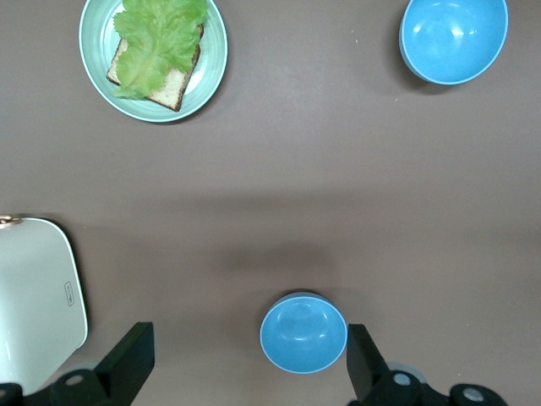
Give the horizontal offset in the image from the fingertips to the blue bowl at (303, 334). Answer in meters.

Right 0.060 m

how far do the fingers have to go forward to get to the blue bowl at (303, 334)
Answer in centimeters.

36.9 cm

